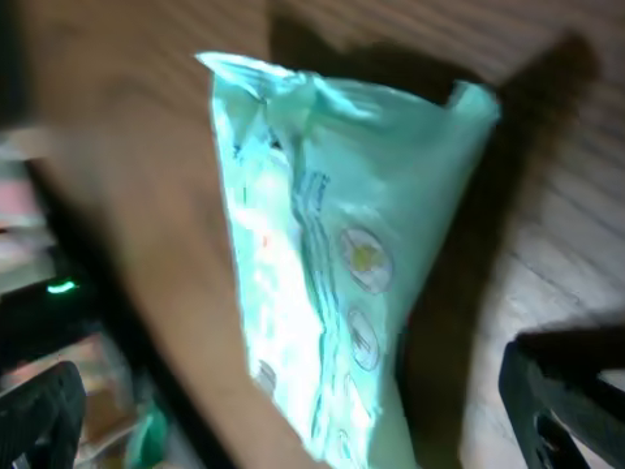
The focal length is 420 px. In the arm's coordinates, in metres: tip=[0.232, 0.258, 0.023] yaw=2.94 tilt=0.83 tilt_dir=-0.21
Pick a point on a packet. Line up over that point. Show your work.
Packet: pixel (326, 248)
Where the gripper would land: (344, 347)
Error right in the image ≈ -0.006 m
Error up in the image ≈ 0.026 m
Image right, in the arm's axes = (cos(yaw), sin(yaw)) = (cos(2.94), sin(2.94)) = (-0.980, 0.200)
Image up, in the arm's axes = (-sin(yaw), cos(yaw)) = (-0.200, -0.980)
Move = error right × image right + error up × image up = -0.006 × (-0.980, 0.200) + 0.026 × (-0.200, -0.980) = (0.001, -0.027) m
Goal = tip + move = (0.232, 0.258) + (0.001, -0.027) = (0.233, 0.231) m
Length of the move = √(0.001² + (-0.027)²) = 0.027 m
Lined up before moving (within 0.02 m)? 0.027 ≥ 0.02, so no
